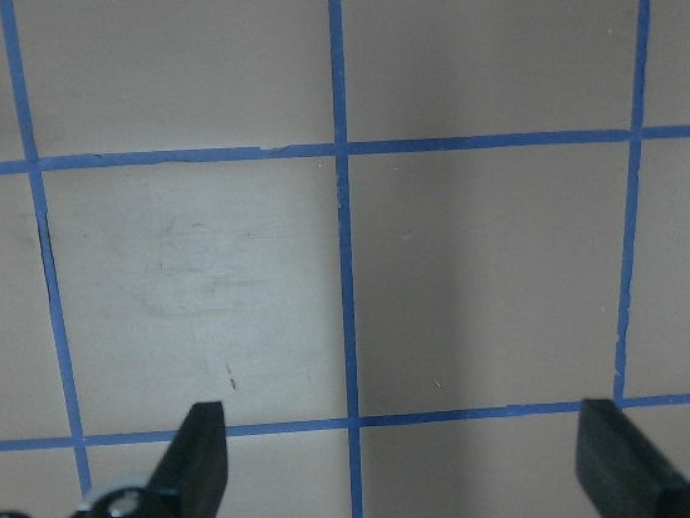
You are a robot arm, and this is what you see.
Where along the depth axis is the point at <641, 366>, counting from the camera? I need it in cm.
It's about 52.0 cm away.
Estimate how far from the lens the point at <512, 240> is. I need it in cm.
Estimated at 48.9 cm.
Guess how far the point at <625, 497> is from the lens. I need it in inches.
Roughly 4.5 in.
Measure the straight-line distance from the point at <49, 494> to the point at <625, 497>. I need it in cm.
That's roughly 54.6 cm.
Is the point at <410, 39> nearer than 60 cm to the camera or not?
yes
